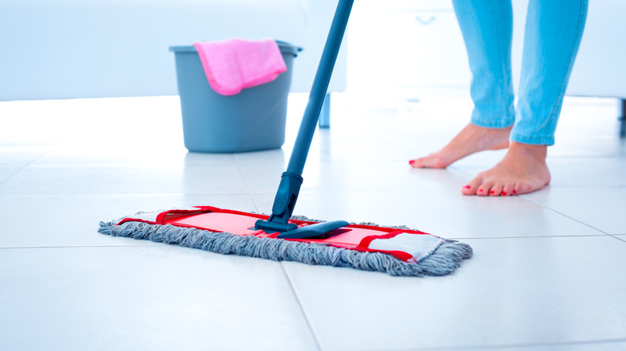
Measured end to end, the mop head is approximately 1.7 feet.
In this image, the depth of the bucket seen at (232, 111) is roughly 7.9 feet.
The true width of the bucket seen at (232, 111) is 1.0 feet.
From the look of it, the pink microfiber cloth seen at (240, 63) is 7.8 feet from the camera.
